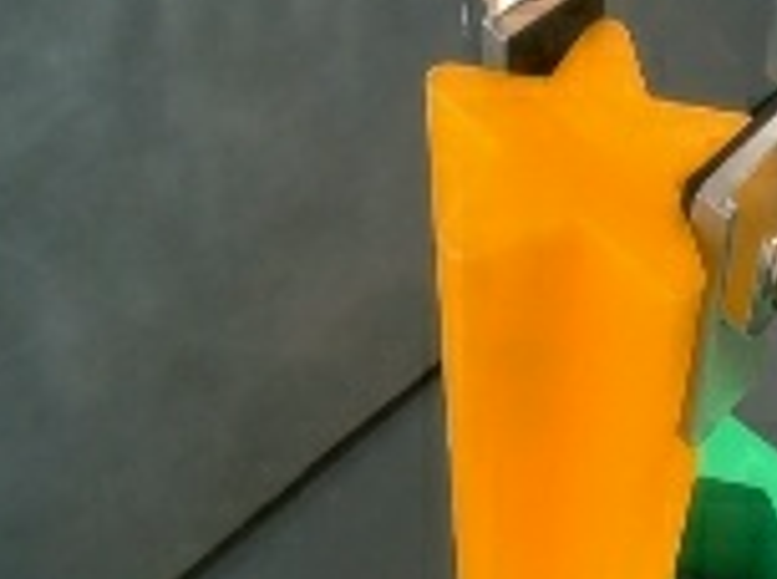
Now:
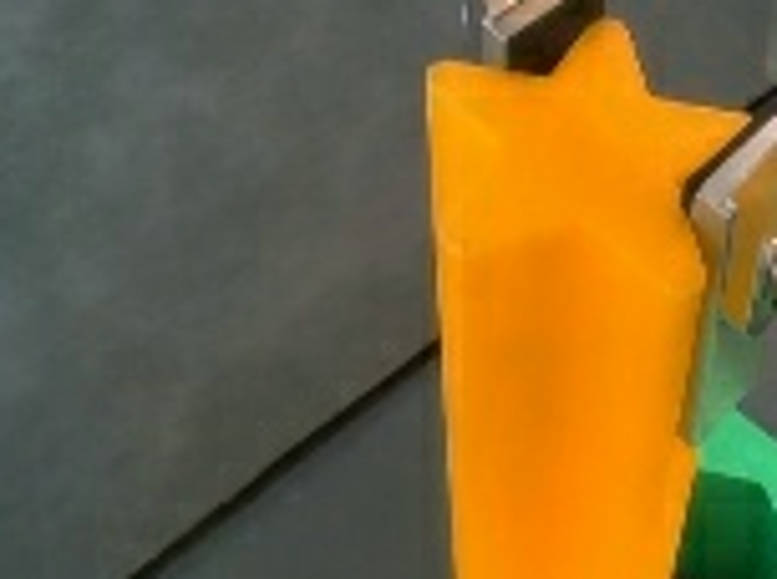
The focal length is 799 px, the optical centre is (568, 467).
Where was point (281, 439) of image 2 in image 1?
[320, 441]
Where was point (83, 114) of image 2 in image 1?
[140, 141]
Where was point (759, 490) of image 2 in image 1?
[758, 492]
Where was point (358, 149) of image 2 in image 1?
[387, 168]
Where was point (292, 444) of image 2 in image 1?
[329, 445]
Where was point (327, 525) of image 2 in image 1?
[366, 522]
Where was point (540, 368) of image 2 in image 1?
moved
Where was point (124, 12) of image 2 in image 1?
[176, 44]
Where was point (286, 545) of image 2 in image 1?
[330, 541]
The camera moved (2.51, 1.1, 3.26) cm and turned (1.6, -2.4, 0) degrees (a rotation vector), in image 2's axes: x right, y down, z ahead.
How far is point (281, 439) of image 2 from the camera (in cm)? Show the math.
Match in image 1: (320, 441)
Lens distortion: small
With the camera's turn undone = (320, 441) rotated by (-1.6, 2.4, 0) degrees = (356, 464)
Shift in x = 356 - 281 = 75 px
Pixels from centre = 356 - 568 = -212 px
Depth = (focal length * move right - pixels from centre * move ahead) / shift = (799 * 2.51 - (-212) * 3.26) / 75 = (2005.49 - (-691.12)) / 75 = 2696.61 / 75 = 36.0 cm
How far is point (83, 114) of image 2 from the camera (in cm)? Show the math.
Match in image 1: (140, 141)
Lens distortion: small, but non-square pixels can throw off triangulation
Depth: about 31.2 cm
